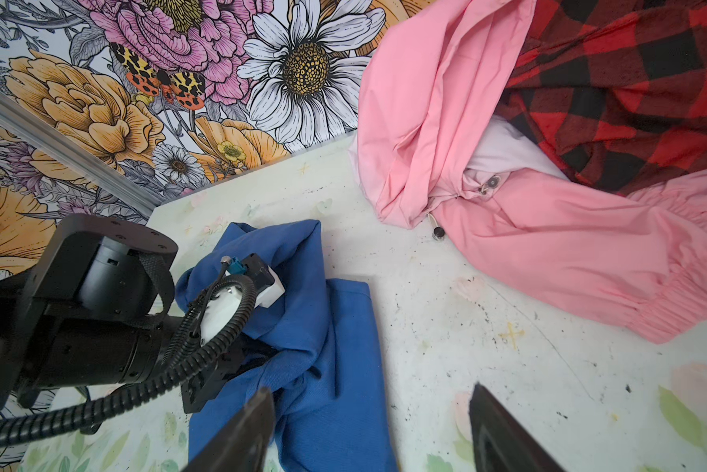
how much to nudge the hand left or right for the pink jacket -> right by 0.213 meters
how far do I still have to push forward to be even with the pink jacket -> 0.126 meters
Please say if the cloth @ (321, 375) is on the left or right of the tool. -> left
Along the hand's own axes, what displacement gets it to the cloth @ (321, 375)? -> left by 0.053 meters, then down by 0.170 meters, then forward by 0.148 meters
